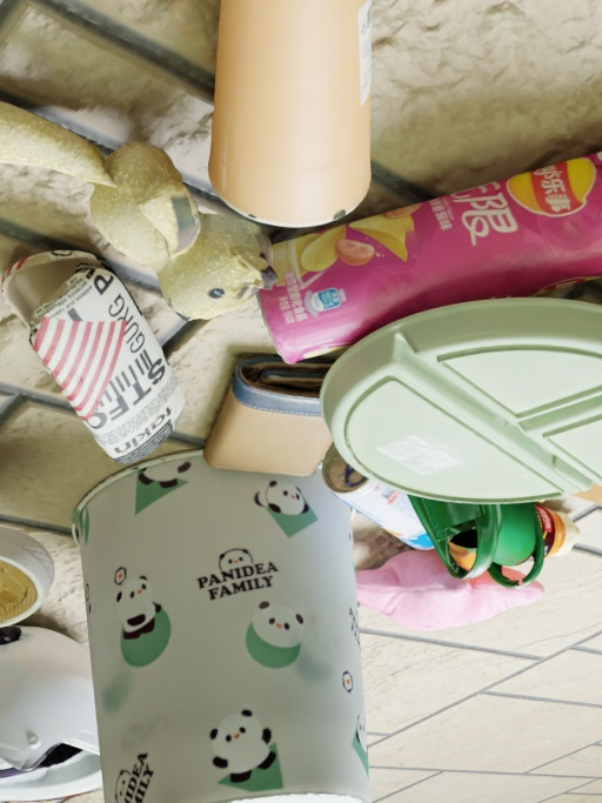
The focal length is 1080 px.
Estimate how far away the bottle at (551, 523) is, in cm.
95.6
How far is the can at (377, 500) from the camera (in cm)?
85.0
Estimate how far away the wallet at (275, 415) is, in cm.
75.4
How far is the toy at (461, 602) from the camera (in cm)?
100.2
